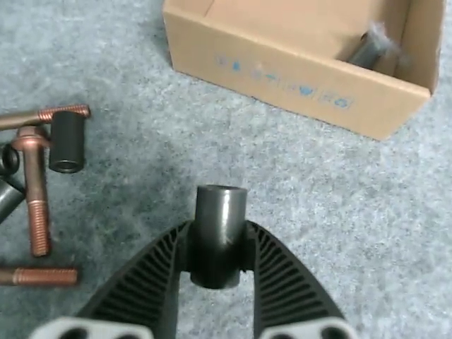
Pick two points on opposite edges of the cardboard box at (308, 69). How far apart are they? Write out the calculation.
Physical span ~ 15.8 cm
Edge pixels: (174, 69), (438, 69)
Span in the image = 438 - 174 = 264 px
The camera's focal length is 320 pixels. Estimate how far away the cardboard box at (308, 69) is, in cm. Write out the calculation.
Distance from the camera = focal length * physical span / span in the image = 320 * 15.8 / 264 = 19.2 cm
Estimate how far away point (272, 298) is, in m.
0.086
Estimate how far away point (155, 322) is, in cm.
7.9
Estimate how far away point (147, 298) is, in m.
0.085
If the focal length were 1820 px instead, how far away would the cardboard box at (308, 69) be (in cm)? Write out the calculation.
Distance from the camera = focal length * physical span / span in the image = 1820 * 15.8 / 264 = 108.9 cm
